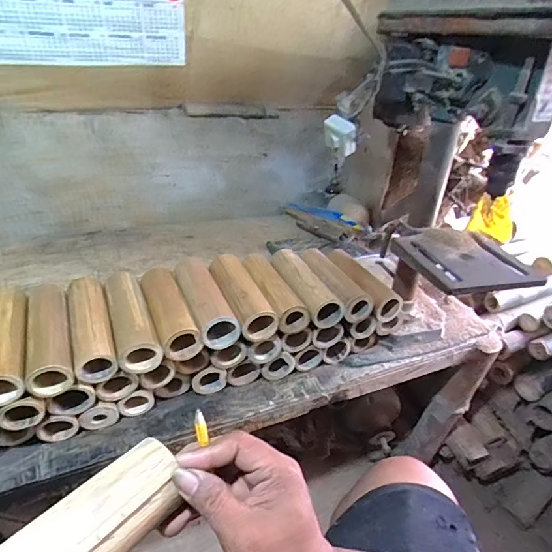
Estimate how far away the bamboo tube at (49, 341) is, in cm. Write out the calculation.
Edge pixels: (49, 284), (49, 398)
Real span ~ 15.7 cm
Span in pixels = 398 - 284 = 114 px
Focal length ~ 420 px
Distance = focal length * real span / span in pixels = 420 * 15.7 / 114 = 57.8 cm
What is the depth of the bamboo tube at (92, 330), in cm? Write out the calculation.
Edge pixels: (79, 278), (99, 383)
Real span ~ 15.3 cm
Span in pixels = sqrt((99 - 79)**2 + (383 - 278)**2) = 107 px
Distance = focal length * real span / span in pixels = 420 * 15.3 / 107 = 60.1 cm
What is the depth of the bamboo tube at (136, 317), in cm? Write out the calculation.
Edge pixels: (124, 272), (143, 374)
Real span ~ 15.2 cm
Span in pixels = sqrt((143 - 124)**2 + (374 - 272)**2) = 104 px
Distance = focal length * real span / span in pixels = 420 * 15.2 / 104 = 61.4 cm
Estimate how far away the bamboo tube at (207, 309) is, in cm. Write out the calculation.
Edge pixels: (188, 258), (227, 347)
Real span ~ 15.4 cm
Span in pixels = sqrt((227 - 188)**2 + (347 - 258)**2) = 97 px
Distance = focal length * real span / span in pixels = 420 * 15.4 / 97 = 66.7 cm
